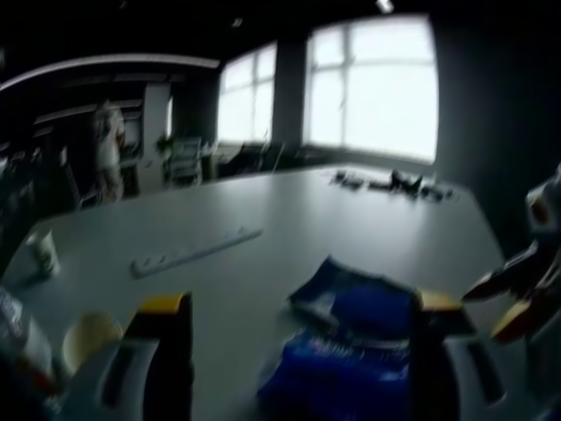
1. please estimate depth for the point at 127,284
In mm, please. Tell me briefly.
Approximately 270 millimetres.
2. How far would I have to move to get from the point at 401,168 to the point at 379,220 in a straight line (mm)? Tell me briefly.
That's roughly 1755 millimetres.
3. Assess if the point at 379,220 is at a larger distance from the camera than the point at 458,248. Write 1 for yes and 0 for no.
1
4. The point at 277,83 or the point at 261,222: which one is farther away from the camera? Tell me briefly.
The farther one is the point at 277,83.
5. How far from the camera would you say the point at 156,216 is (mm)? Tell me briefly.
Around 556 millimetres.
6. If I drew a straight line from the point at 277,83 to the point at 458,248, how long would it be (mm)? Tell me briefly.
Somewhere around 3313 millimetres.
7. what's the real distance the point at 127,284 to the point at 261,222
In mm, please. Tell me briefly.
Close to 355 millimetres.
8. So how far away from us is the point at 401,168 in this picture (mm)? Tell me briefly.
The point at 401,168 sits about 1946 millimetres away.
